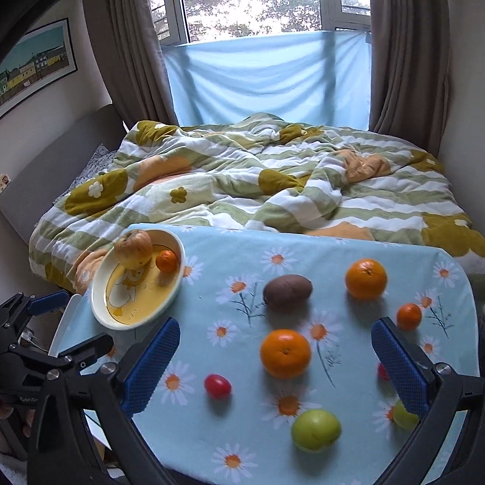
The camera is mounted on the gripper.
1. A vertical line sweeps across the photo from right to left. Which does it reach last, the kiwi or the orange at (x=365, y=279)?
the kiwi
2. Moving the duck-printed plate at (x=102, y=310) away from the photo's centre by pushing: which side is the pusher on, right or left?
right
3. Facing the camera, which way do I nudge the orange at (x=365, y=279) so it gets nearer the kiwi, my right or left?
right
